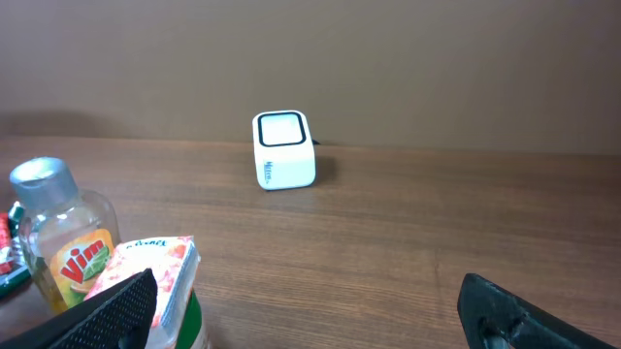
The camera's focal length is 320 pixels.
Question: from the fingertips, is the small bottle under 3.7 inches away
(yes/no)
Answer: No

